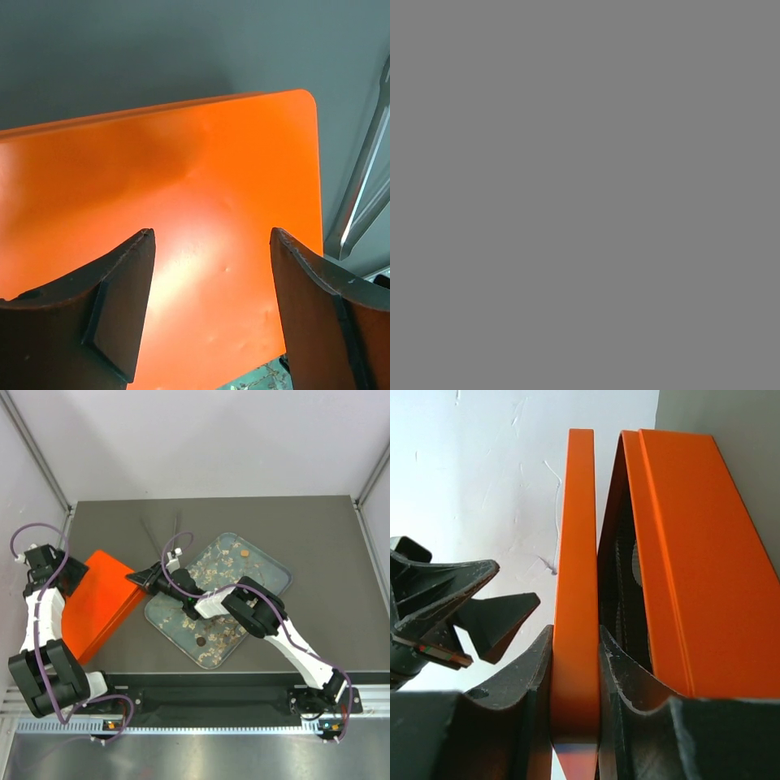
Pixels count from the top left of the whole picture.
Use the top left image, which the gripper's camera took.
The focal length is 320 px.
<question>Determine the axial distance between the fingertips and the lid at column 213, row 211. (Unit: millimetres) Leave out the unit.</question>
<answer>33</answer>
